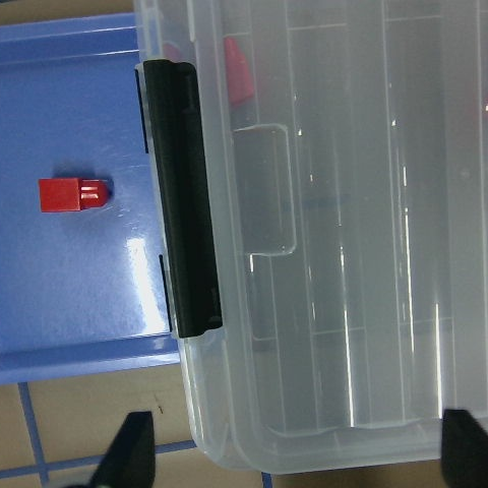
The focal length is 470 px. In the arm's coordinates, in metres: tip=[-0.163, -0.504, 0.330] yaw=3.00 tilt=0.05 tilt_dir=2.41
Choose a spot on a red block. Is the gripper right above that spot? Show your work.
Red block: at (61, 193)
Spot straight below the gripper: (263, 260)
Error right in the picture ≈ -0.189 m
Error up in the picture ≈ 0.070 m
Picture right, in the arm's axes = (cos(yaw), sin(yaw)) = (cos(3.00), sin(3.00)) = (-0.990, 0.141)
Picture up, in the arm's axes = (-sin(yaw), cos(yaw)) = (-0.141, -0.990)
Move = error right × picture right + error up × picture up = -0.189 × (-0.990, 0.141) + 0.070 × (-0.141, -0.990) = (0.177, -0.096) m
New position = tip + move = (-0.163, -0.504) + (0.177, -0.096) = (0.014, -0.600) m
Length of the move = √(0.177² + (-0.096)²) = 0.201 m
Lined up (within 0.02 m)? 0.201 ≥ 0.02, so no
